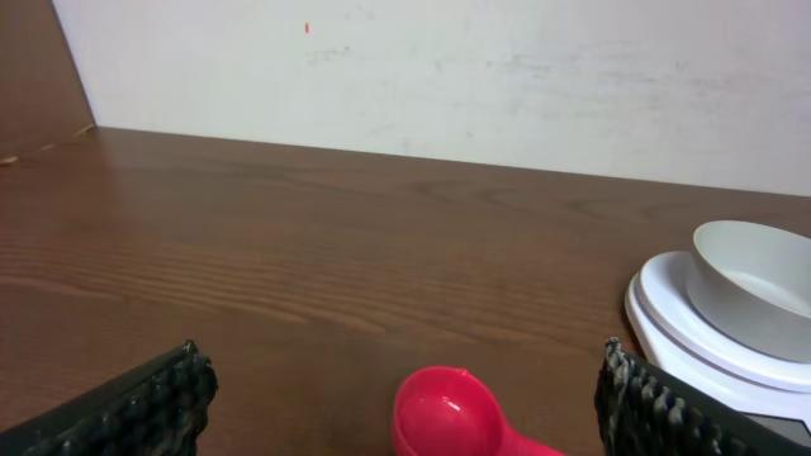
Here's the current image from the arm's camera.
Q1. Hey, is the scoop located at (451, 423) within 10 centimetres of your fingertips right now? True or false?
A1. False.

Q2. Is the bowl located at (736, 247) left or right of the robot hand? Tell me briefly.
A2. Should be right.

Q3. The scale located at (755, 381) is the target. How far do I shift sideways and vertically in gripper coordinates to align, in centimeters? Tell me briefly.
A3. The gripper should go 23.2 centimetres right and 14.0 centimetres down.

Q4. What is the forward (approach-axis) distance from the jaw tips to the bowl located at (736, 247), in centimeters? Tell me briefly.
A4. 22.6 centimetres more.

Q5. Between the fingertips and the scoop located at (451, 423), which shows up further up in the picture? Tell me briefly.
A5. In the picture, the fingertips appear further up.

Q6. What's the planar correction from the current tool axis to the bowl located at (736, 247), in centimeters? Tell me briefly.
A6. The gripper should go 27.2 centimetres right and 9.1 centimetres down.

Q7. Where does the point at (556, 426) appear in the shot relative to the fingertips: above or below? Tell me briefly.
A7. The point at (556, 426) appears below the fingertips in the shot.

